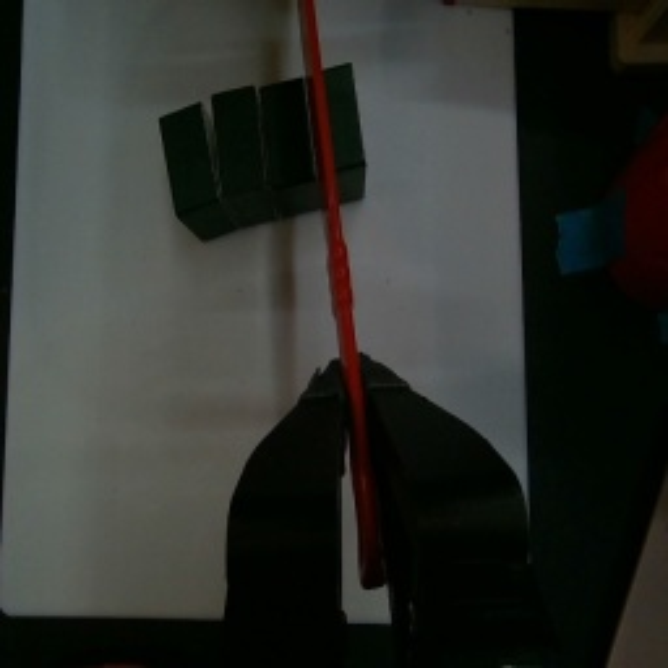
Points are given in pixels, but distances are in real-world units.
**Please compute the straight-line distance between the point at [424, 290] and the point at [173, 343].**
0.132 meters.

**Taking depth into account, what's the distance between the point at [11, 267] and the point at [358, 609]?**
0.226 meters.

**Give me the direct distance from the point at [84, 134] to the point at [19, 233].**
0.053 meters.

